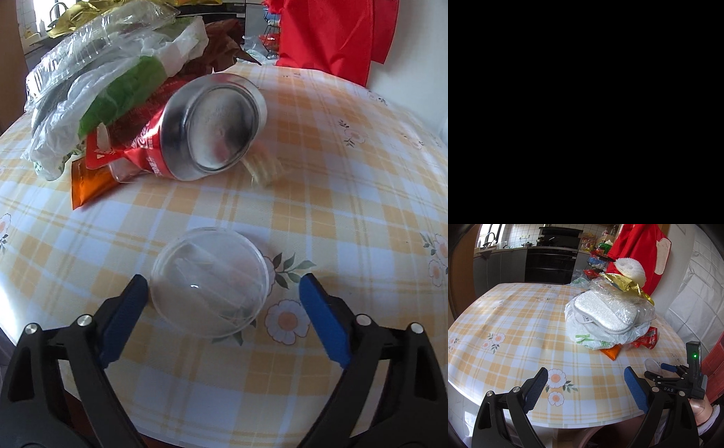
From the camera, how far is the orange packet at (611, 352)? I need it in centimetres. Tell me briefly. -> The camera is 24.6 cm from the orange packet at (611, 352).
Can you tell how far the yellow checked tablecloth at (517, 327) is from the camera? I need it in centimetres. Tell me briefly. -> It's 23.5 cm away.
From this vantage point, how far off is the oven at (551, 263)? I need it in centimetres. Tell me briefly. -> Estimated at 145.5 cm.
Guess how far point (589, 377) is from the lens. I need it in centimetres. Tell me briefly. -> The depth is 19.5 cm.
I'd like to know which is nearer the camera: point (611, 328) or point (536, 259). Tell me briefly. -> Point (611, 328) is closer.
